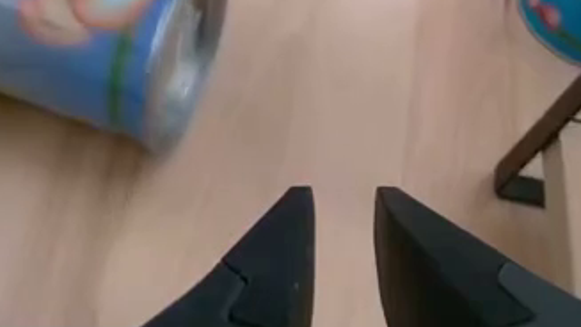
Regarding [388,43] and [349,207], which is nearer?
[349,207]

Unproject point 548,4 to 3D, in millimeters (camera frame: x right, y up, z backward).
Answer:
(110, 68, -243)

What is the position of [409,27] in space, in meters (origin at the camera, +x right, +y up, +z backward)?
(0.052, 0.060, -0.252)

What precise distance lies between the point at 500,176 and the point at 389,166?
0.135ft

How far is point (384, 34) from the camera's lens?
24.9 cm

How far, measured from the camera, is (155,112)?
0.19 m

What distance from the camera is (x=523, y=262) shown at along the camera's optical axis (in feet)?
0.68

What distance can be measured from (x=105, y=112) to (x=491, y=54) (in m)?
0.17

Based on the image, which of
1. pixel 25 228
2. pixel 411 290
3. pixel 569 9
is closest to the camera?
pixel 411 290

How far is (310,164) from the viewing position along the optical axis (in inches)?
8.49

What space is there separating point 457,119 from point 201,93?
4.02 inches

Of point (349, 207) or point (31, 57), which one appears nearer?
point (31, 57)

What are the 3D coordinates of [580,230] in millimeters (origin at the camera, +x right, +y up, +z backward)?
(83, -19, -167)

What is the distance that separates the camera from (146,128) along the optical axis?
18.3 cm

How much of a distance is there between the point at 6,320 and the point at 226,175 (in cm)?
8.2

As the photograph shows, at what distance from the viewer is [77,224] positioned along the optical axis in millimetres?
195

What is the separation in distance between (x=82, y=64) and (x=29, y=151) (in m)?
0.05

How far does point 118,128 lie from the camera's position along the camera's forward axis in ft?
0.60

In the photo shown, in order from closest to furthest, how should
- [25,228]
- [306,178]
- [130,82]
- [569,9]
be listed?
1. [130,82]
2. [25,228]
3. [306,178]
4. [569,9]

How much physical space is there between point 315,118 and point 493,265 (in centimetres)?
15.3

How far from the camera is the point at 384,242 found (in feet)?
0.34

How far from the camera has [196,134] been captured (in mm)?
215

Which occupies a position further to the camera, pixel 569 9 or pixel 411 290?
pixel 569 9
